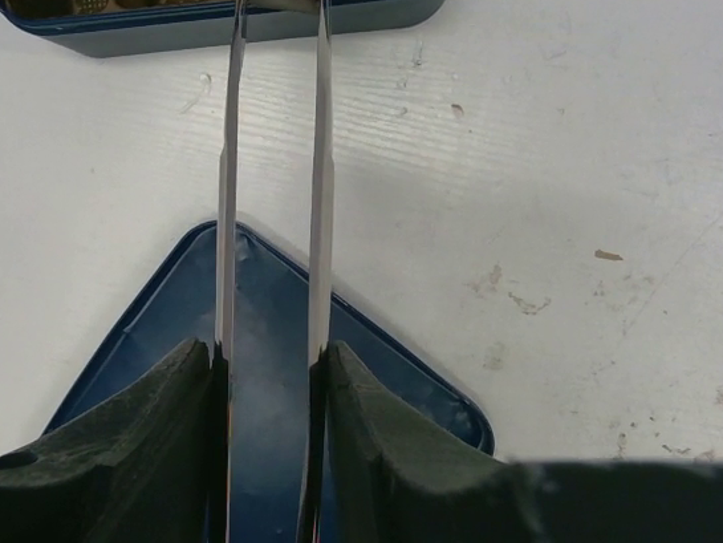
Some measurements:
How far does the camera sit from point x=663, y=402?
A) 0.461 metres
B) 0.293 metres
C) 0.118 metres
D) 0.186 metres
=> B)
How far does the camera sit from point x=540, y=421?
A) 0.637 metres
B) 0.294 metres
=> B)
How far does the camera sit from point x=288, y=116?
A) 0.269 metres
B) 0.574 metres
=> A)
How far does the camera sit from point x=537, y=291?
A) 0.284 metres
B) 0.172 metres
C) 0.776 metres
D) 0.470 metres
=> A)
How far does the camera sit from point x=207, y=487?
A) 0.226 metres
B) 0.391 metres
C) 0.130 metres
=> C)
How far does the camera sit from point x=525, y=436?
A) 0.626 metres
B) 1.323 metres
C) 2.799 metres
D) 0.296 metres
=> D)
